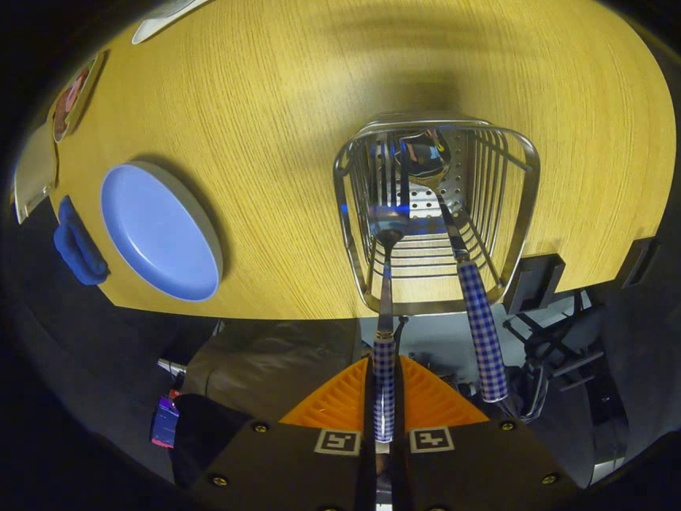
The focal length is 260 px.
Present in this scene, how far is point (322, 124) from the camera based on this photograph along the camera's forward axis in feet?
0.574

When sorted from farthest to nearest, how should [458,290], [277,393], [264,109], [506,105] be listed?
[277,393] → [458,290] → [264,109] → [506,105]

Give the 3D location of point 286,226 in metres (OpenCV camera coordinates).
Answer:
(-0.052, -0.032, 0.245)

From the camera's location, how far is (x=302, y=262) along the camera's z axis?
274 mm

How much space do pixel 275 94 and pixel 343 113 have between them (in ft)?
0.195

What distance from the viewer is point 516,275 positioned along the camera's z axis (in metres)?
0.226

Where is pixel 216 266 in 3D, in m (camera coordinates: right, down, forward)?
(-0.128, 0.012, 0.246)

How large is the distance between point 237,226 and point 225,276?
96 millimetres

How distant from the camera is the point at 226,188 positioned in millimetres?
228

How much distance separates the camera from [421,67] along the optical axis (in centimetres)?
12.9

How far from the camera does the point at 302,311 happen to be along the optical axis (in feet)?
1.086

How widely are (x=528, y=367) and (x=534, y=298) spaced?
27.73 inches

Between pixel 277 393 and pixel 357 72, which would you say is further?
pixel 277 393

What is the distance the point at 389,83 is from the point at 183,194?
20.3cm

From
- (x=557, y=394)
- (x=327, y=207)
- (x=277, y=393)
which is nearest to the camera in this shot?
(x=327, y=207)

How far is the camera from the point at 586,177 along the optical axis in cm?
14.3

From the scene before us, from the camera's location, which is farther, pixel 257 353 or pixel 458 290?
pixel 257 353

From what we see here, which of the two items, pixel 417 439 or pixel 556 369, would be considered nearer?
pixel 417 439

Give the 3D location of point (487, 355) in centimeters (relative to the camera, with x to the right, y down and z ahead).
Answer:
(7.1, 5.8, 10.6)

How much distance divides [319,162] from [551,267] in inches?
9.90

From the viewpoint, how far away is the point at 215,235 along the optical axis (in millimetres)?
243

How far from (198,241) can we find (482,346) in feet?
0.975

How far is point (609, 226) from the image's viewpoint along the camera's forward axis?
0.532ft
